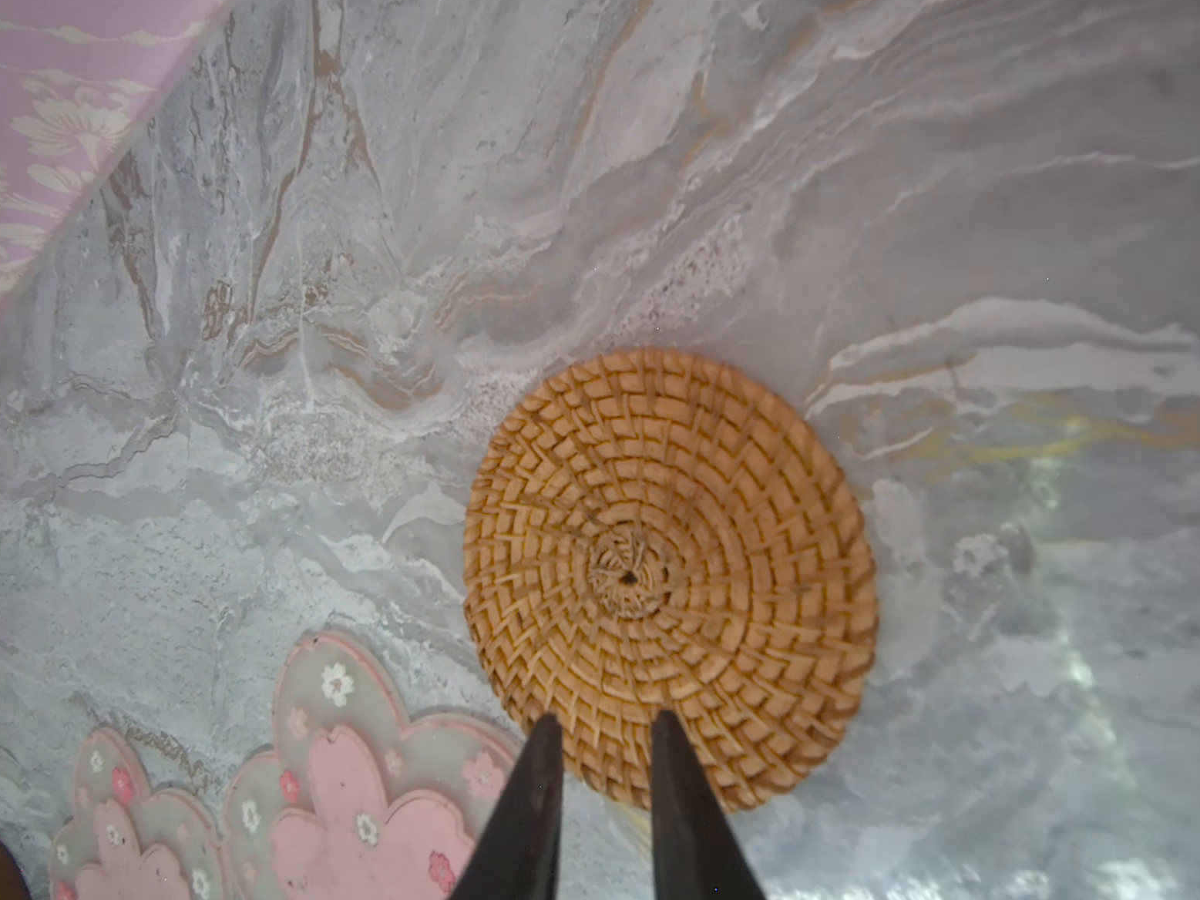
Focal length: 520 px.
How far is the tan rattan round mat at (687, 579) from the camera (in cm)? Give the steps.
Actual span ≈ 10.5 cm
Opposite edges: (465, 579), (872, 579)
Span in pixels = 872 − 465 = 407 px
Depth = focal length × actual span ÷ span in pixels = 520 × 10.5 ÷ 407 = 13.4 cm
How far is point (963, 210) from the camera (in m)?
0.105
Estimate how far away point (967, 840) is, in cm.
10.7
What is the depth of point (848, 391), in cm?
11.4
